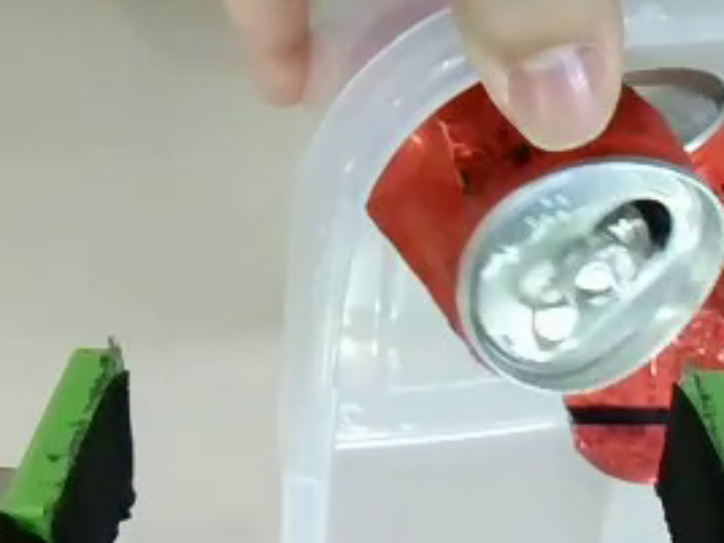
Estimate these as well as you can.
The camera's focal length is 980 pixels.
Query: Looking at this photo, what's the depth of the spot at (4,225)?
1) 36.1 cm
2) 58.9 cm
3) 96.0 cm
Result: 1)
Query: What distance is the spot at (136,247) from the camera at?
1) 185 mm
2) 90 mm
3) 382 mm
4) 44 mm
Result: 3)
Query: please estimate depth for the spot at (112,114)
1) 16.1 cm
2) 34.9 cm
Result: 2)
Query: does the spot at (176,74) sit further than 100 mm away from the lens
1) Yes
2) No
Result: 1)
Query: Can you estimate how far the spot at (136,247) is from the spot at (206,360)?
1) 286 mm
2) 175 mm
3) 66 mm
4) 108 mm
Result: 3)
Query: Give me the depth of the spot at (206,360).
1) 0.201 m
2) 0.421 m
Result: 2)
